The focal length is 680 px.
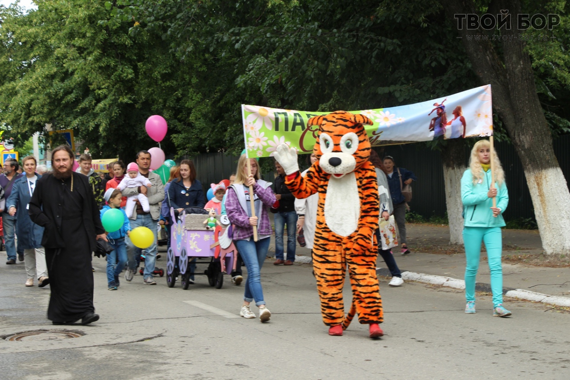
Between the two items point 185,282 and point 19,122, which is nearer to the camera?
point 185,282

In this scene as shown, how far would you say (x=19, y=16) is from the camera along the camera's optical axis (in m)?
30.6

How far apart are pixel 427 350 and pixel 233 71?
1361 centimetres

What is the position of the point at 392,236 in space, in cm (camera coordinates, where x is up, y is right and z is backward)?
(-64, 149, -943)

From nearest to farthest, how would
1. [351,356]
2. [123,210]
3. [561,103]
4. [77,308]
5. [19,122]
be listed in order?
[351,356] < [77,308] < [123,210] < [561,103] < [19,122]

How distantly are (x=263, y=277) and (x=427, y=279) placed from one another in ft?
8.92

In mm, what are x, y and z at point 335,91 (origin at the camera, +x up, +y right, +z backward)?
(1976, 1010, -13680)

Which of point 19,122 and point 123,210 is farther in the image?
point 19,122

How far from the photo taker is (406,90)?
39.8 ft

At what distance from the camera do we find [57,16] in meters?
26.5

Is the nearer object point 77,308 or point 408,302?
point 77,308

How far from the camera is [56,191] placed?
281 inches

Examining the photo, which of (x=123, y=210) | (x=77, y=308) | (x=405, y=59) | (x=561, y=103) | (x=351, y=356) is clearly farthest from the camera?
(x=561, y=103)

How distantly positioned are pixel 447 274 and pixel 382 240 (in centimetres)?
166

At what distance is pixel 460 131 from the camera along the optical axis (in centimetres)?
839

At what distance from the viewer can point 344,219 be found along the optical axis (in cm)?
632

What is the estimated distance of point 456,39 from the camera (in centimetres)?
1290

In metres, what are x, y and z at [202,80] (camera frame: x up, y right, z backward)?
(3.13, -2.36, -19.31)

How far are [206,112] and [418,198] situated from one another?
7.40m

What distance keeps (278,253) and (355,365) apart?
25.6 feet

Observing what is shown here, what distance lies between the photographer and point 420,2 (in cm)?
1227

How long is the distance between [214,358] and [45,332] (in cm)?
211

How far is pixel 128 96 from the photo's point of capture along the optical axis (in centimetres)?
2431
